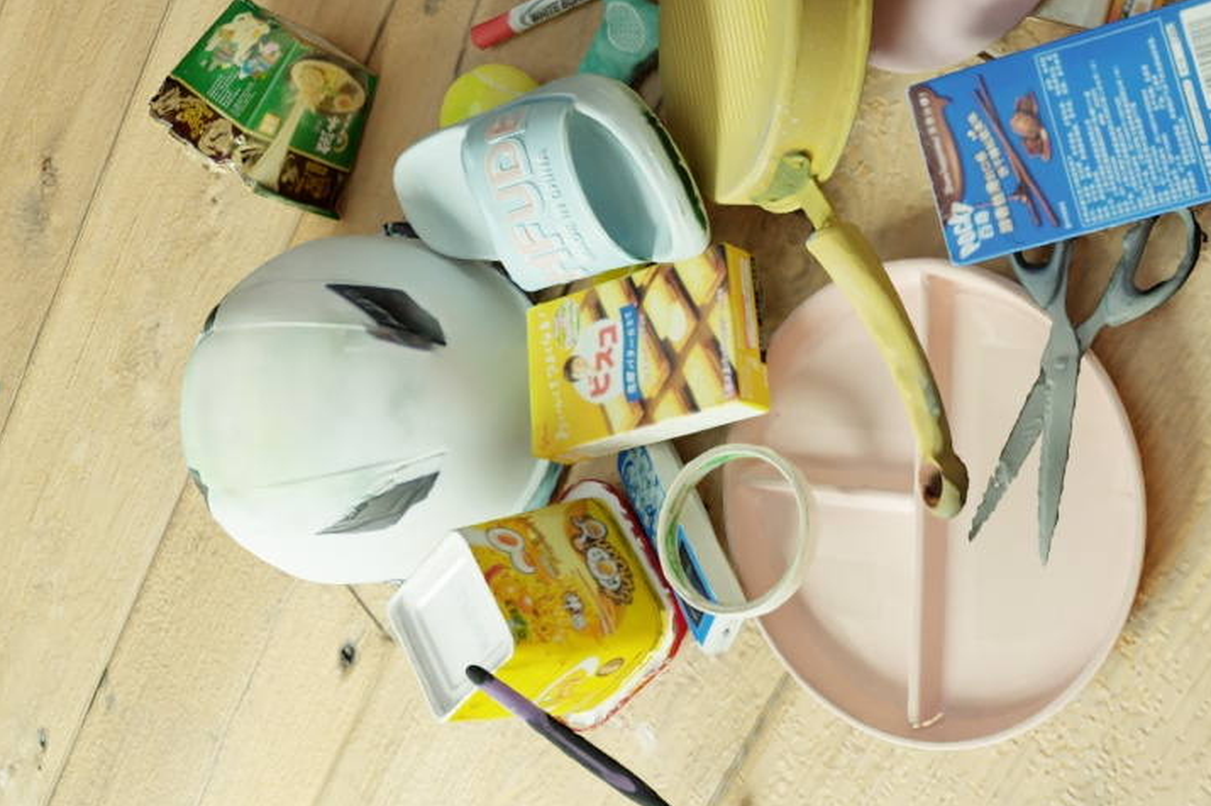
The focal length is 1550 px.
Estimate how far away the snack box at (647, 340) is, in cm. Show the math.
Edges: (529, 381), (759, 326)
Real size ≈ 12.6 cm
Size in pixels = sqrt((759 - 529)^2 + (381 - 326)^2) = 236 px
Distance = focal length * real size / size in pixels = 1550 * 12.6 / 236 = 82.8 cm
